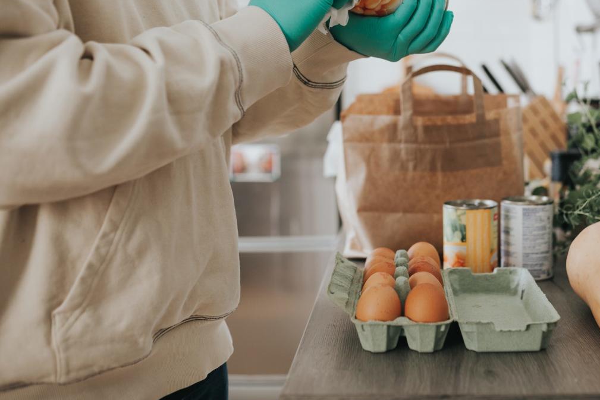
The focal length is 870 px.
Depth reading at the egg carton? Roughly 99.5 centimeters.
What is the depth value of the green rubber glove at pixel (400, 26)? Estimated at 101.0 centimeters.
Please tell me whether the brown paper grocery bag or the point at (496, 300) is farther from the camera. My answer is the brown paper grocery bag.
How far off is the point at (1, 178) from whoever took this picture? Its depth is about 74.4 centimeters.
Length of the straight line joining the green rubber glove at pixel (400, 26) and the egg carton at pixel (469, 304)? Best guess: 33.0 centimeters.
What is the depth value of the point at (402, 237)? Maybe 122.5 centimeters.
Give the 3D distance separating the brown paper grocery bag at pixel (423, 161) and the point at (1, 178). About 61.7 centimeters, straight-line.
